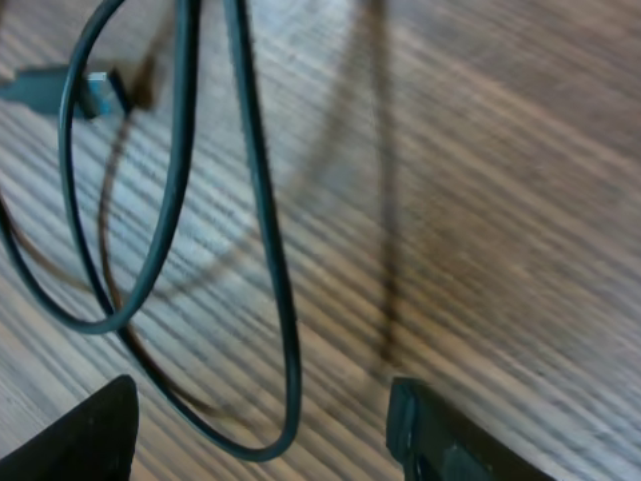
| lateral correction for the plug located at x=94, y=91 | left |
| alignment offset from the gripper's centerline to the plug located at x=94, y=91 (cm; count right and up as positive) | -4.9, 5.9 |
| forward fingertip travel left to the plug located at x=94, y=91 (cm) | 5.5 |
